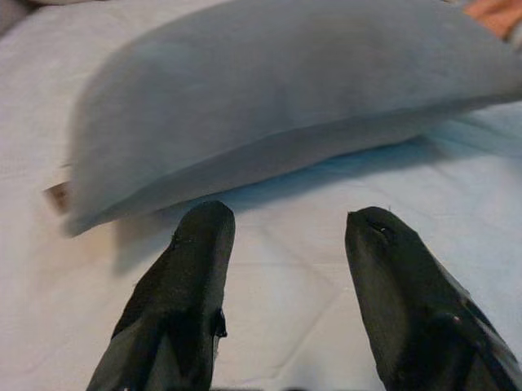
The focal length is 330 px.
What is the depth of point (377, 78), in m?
0.271
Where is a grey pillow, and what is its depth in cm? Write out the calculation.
Location: (277, 107)
Edges: (69, 142), (477, 24)
Size in pixels = √((477 − 69)² + (142 − 24)²) = 425 px
Actual size ≈ 37.2 cm
Distance from the camera = focal length × actual size ÷ size in pixels = 330 × 37.2 ÷ 425 = 28.9 cm
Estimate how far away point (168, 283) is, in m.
0.064
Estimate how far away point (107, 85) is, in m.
0.257
